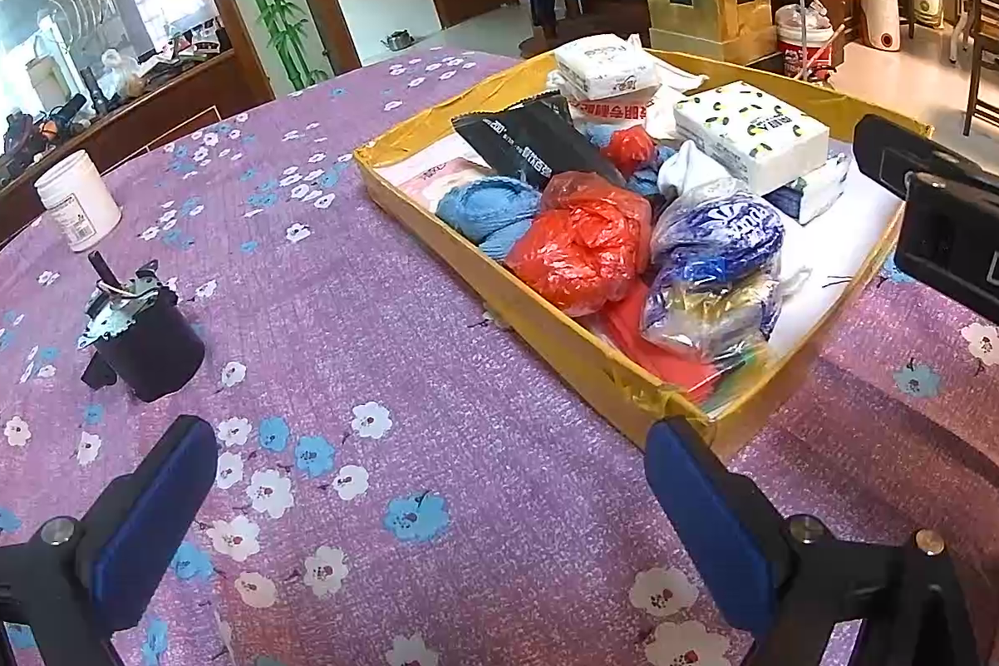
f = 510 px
Could you tell me whether the red plastic bag at (583, 252) would fit into a gap 20 mm wide? (yes/no)
No.
Could you tell me how far apart the red plastic bag at (583, 252) and the black packet at (532, 139) really are?
97 mm.
